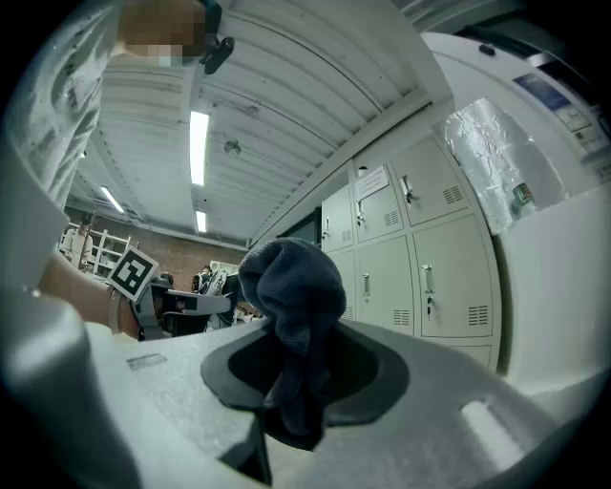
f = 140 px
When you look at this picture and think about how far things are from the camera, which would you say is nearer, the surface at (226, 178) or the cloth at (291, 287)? cloth at (291, 287)
